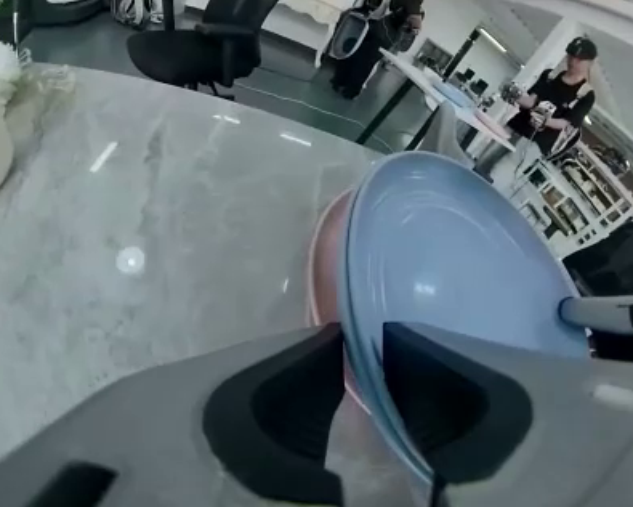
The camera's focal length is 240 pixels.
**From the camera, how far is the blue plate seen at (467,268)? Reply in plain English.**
Approximately 15.7 cm.

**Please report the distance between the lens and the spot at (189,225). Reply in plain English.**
Its depth is about 18.4 cm.

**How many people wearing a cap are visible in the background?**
There is one person wearing a cap.

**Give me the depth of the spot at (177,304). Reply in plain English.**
15.5 cm, roughly.

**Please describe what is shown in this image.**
A gripper with dark fingertips is positioned at the rim of blue and pink dishes on a glossy grey marbled table, with an office chair and a person wearing a cap in the room behind.

